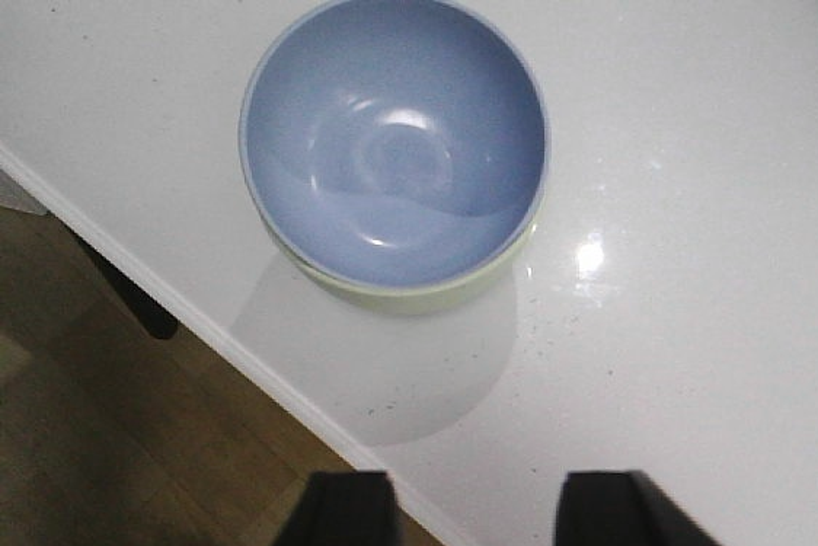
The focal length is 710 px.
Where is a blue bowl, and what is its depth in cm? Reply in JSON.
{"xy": [393, 124], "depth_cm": 36.8}
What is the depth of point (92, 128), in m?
0.413
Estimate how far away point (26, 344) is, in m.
1.180
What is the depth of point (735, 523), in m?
0.315
